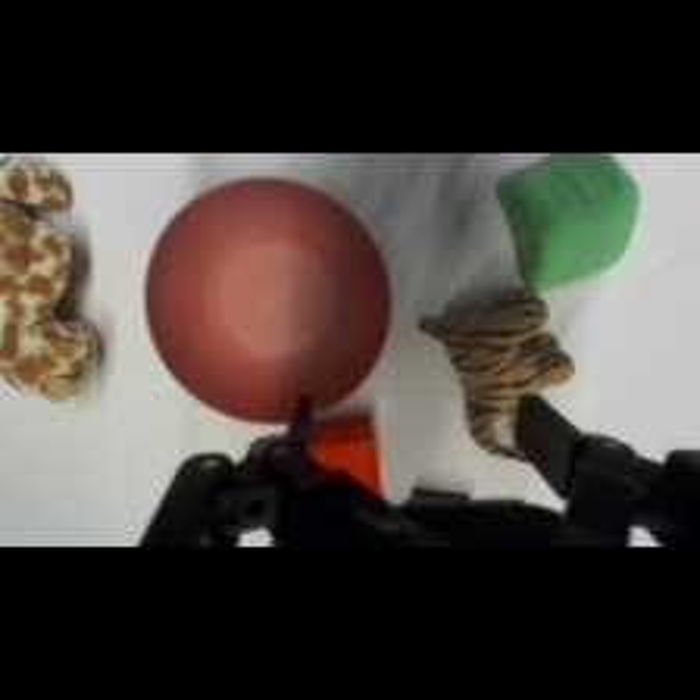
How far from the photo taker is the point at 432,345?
0.334 m

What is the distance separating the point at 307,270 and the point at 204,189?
0.342 ft

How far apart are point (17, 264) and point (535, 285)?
15.40 inches

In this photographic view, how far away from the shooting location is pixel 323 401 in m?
0.290

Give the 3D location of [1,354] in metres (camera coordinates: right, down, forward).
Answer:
(-0.251, 0.000, 0.271)

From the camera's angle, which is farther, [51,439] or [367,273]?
[51,439]

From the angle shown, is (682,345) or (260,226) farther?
(682,345)

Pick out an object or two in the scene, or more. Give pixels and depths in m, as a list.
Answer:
- spotted plush toy (39, 282): 0.276 m
- red cube (345, 454): 0.305 m

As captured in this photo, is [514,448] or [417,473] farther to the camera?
[417,473]

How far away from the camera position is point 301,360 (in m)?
0.328

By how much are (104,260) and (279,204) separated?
0.161 metres

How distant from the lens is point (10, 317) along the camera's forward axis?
0.275 meters

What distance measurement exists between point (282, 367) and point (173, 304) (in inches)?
3.89

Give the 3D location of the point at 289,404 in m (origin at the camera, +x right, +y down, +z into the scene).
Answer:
(-0.049, 0.040, 0.299)

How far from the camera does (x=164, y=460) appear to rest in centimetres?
35.1

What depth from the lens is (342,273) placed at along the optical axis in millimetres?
313

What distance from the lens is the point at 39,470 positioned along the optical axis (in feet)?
1.155

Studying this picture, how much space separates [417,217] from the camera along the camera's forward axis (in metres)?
0.313
